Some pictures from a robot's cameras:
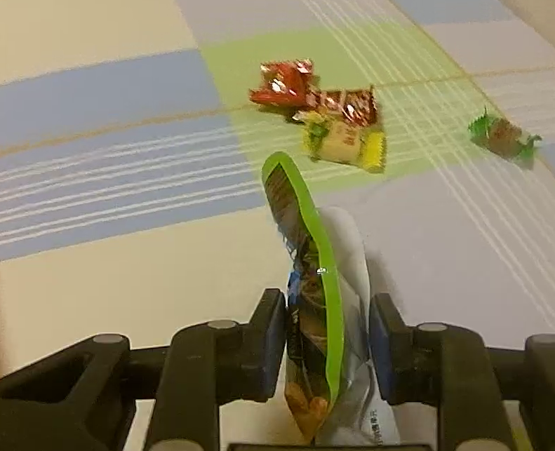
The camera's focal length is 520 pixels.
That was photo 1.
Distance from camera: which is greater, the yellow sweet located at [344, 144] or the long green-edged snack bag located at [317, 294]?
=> the yellow sweet
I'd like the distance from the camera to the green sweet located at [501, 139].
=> 0.294m
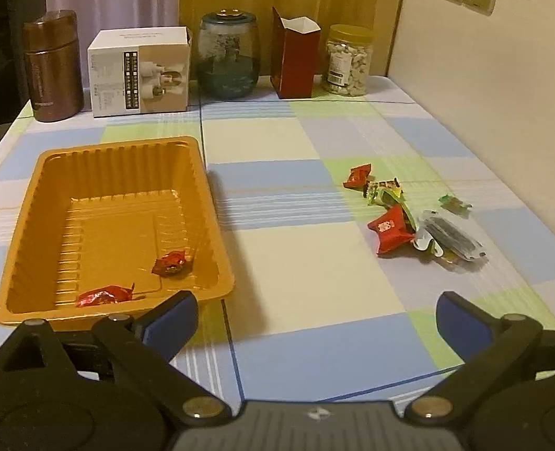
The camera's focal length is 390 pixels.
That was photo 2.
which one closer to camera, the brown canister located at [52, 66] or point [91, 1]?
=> the brown canister located at [52, 66]
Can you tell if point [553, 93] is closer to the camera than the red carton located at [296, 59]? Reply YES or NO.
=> YES
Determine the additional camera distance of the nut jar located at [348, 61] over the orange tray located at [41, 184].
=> 0.337m
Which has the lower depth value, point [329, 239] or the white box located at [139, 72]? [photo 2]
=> point [329, 239]
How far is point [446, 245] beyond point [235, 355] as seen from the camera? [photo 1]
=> 0.153m
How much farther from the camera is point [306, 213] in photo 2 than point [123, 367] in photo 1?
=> 0.398m
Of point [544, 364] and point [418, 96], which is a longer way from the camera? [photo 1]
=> point [418, 96]
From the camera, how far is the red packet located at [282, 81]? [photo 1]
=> 0.302m
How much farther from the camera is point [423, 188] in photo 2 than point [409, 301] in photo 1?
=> 0.313m
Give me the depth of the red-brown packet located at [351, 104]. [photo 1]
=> 0.296m
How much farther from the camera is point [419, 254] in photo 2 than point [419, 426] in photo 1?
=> 0.251m
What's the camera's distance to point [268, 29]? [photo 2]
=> 0.768m
